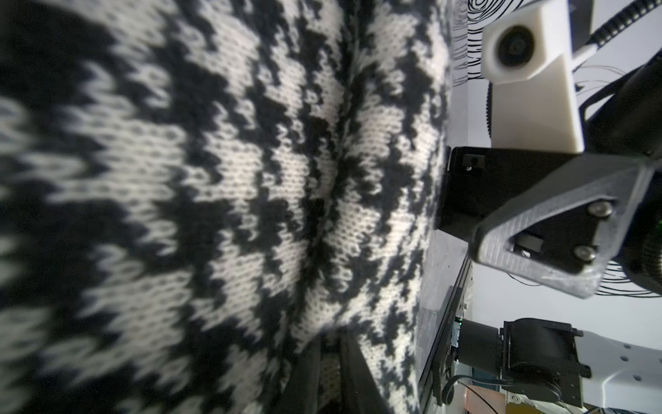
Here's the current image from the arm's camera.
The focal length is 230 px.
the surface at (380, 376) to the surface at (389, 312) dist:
2.3 cm
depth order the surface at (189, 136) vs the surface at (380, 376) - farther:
the surface at (380, 376)
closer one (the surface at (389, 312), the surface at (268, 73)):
the surface at (268, 73)
